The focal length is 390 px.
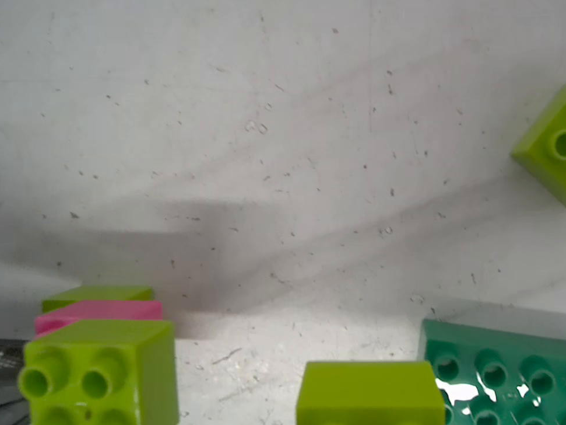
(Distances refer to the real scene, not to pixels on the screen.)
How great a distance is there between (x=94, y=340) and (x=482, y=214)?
0.13 m

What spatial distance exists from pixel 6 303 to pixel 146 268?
0.06m

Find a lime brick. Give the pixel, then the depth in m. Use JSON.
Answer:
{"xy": [366, 403], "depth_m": 0.079}

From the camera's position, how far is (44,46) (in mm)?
181

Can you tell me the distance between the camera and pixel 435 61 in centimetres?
13.8

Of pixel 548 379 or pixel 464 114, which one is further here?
pixel 464 114

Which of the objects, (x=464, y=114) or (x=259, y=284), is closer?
(x=464, y=114)

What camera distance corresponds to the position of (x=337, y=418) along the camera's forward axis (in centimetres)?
8.0

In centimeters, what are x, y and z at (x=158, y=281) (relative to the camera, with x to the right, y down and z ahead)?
(-4.8, 2.6, 17.5)

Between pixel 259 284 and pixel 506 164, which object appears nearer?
pixel 506 164

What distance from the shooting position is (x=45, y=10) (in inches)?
7.07

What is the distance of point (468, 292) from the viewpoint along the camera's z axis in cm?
14.0

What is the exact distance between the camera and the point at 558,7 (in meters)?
0.12

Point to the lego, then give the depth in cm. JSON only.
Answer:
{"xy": [513, 387], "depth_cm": 12.0}

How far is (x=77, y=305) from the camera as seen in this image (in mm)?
153

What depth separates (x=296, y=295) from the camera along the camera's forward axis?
0.521 ft

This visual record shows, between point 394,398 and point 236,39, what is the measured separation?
5.19 inches

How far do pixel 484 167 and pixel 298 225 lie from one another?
7.5 centimetres

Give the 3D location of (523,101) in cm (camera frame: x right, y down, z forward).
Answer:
(8.9, -3.9, 13.0)
